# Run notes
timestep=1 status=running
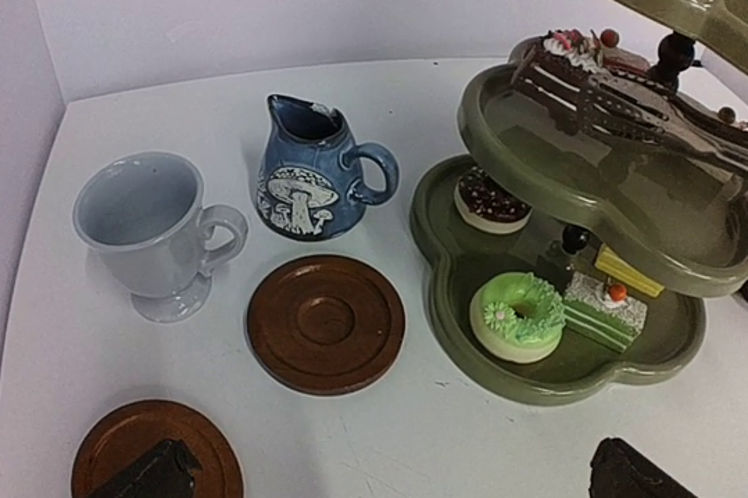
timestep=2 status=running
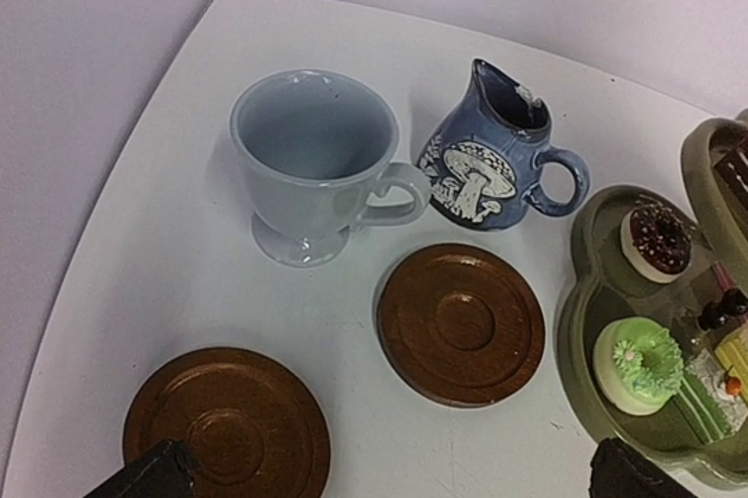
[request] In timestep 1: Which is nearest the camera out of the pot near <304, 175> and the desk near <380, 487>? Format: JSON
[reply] {"answer": "desk"}
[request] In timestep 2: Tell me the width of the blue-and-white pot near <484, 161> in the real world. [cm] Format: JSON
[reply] {"answer_cm": 11.2}
